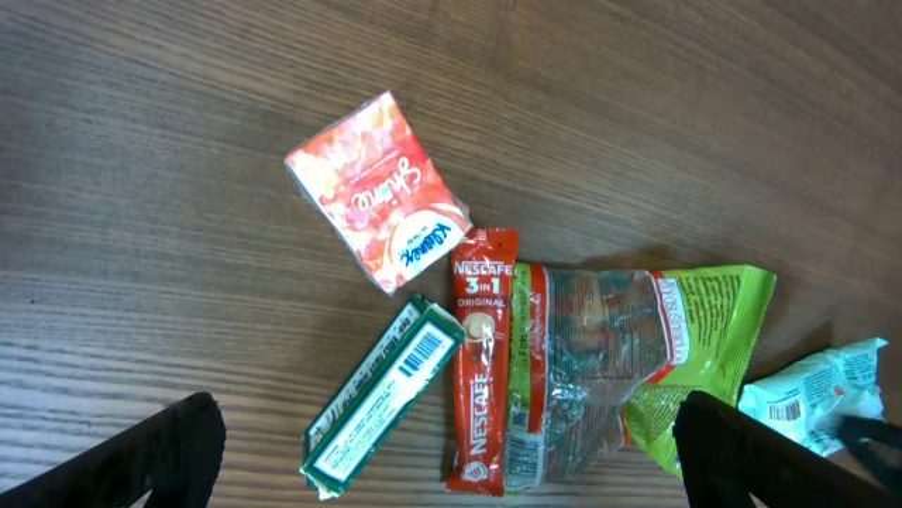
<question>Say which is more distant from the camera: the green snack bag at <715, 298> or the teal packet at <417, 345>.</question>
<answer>the green snack bag</answer>
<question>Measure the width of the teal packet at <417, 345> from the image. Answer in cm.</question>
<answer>3.2 cm</answer>
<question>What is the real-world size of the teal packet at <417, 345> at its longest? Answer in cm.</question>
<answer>9.9 cm</answer>
